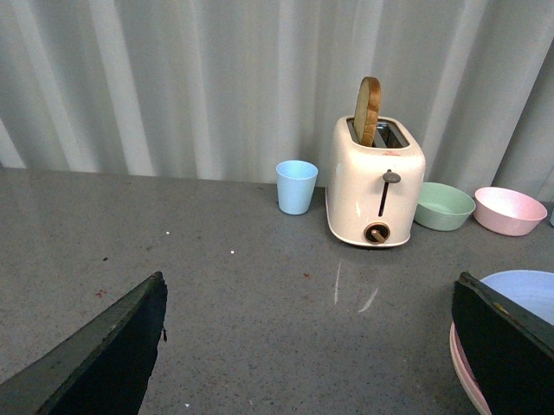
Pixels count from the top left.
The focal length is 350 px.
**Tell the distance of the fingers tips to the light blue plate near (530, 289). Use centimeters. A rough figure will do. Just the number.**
44

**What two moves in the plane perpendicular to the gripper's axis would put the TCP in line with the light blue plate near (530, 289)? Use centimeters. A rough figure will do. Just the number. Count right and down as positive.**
30, 22

